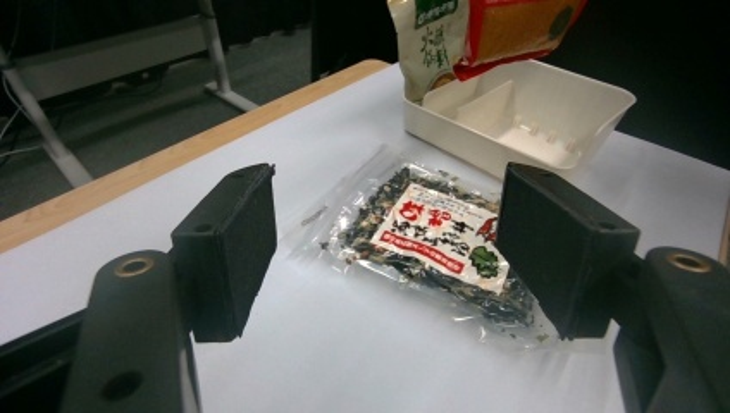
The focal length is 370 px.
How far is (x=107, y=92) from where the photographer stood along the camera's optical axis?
1.842m

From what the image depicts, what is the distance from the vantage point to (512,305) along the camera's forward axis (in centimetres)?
29.3

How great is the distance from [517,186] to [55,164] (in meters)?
1.845

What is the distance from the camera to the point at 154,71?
6.357ft

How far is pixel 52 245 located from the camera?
338mm

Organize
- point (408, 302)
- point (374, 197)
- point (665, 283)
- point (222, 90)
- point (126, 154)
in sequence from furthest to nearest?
point (222, 90)
point (126, 154)
point (374, 197)
point (408, 302)
point (665, 283)

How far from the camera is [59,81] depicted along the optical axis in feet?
4.446

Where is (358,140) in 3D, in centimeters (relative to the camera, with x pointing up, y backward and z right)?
(8.5, -48.5, -0.6)

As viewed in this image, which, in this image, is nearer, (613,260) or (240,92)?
(613,260)

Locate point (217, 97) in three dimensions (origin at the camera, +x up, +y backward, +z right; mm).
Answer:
(553, -1893, -740)

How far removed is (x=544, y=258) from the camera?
8.9 centimetres

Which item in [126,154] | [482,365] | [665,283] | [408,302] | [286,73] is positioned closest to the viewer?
[665,283]

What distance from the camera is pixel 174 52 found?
1628 millimetres

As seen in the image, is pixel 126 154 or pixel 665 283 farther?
pixel 126 154

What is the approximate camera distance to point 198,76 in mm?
2063

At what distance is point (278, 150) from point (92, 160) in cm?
141.8

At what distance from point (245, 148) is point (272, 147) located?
0.110 ft

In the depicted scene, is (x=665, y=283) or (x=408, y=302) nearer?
(x=665, y=283)

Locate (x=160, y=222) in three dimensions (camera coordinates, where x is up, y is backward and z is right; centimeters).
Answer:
(-1.7, -36.4, -19.8)

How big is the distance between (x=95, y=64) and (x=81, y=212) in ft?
4.547

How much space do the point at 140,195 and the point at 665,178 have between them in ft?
2.008

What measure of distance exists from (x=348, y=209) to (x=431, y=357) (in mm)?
160

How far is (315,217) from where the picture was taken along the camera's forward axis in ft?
1.219
